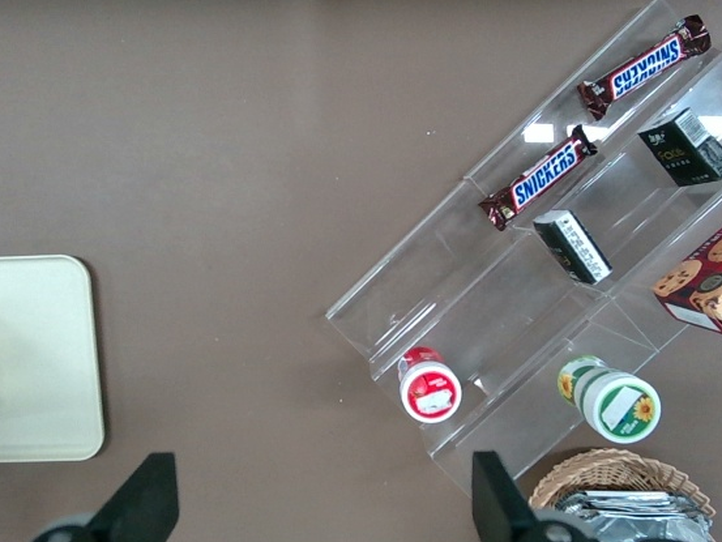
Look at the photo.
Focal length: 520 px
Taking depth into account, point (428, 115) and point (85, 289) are forty-six centimetres apart.
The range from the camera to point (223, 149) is sixty-one centimetres.
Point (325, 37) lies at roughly sixty centimetres from the camera.
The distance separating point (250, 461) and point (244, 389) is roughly nine centimetres.
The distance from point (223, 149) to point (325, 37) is seventeen centimetres.
